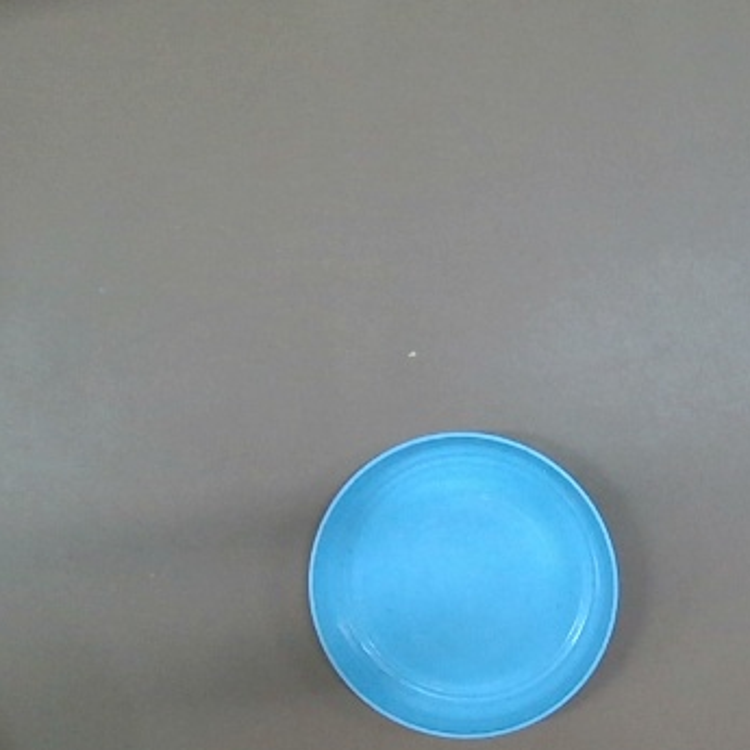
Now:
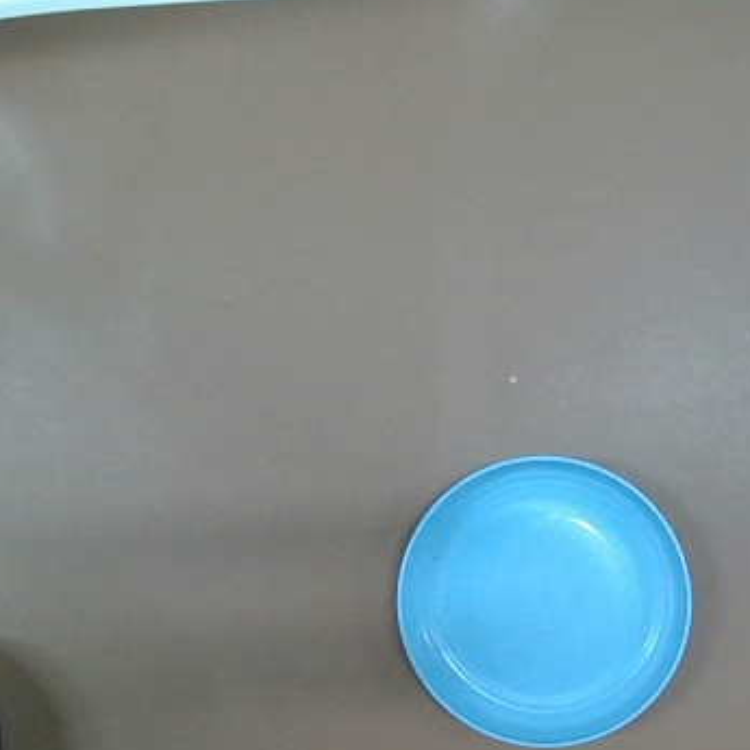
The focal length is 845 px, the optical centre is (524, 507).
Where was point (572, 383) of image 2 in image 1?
[475, 353]
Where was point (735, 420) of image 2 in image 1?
[650, 378]
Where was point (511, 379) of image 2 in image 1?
[411, 354]
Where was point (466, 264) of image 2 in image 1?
[351, 234]
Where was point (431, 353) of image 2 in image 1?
[323, 333]
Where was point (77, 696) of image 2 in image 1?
out of view
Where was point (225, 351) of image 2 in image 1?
[105, 348]
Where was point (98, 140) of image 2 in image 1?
out of view
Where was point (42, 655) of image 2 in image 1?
out of view
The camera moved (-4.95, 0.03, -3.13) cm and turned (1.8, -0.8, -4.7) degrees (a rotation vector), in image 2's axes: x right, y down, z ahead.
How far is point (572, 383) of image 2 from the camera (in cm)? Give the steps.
In image 1: (475, 353)
Lens distortion: small
Corrected for the turn = (475, 353) rotated by (-1.8, 0.8, 4.7) degrees = (499, 377)
Disparity in x = 499 - 572 = -73 px
Pixels from centre = 499 - 524 = -25 px
Depth = (focal length * move right - pixels from centre * move ahead) / disparity = (845 * (-4.95) - (-25) * (-3.13)) / (-73) = (-4182.75 - 78.25) / (-73) = -4261 / (-73) = 58.4 cm
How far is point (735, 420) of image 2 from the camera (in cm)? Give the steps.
In image 1: (650, 378)
Lens distortion: small
Corrected for the turn = (650, 378) rotated by (-1.8, 0.8, 4.7) degrees = (671, 416)
Disparity in x = 671 - 735 = -64 px
Pixels from centre = 671 - 524 = 147 px
Depth = (focal length * move right - pixels from centre * move ahead) / disparity = (845 * (-4.95) - 147 * (-3.13)) / (-64) = (-4182.75 - (-460.11)) / (-64) = -3722.64 / (-64) = 58.2 cm
